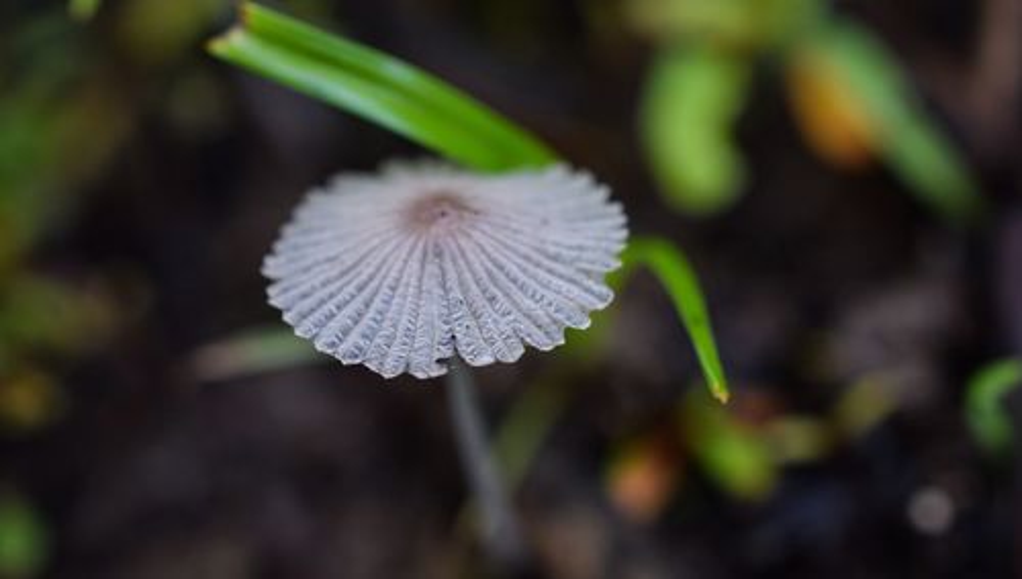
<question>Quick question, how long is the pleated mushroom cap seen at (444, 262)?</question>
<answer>Approximately 19 millimetres.</answer>
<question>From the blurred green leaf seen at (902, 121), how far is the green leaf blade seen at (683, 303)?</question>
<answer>Roughly 42 millimetres.</answer>
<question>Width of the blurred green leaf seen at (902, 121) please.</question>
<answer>It's about 4 millimetres across.</answer>
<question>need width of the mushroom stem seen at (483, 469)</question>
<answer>Something like 2 millimetres.</answer>
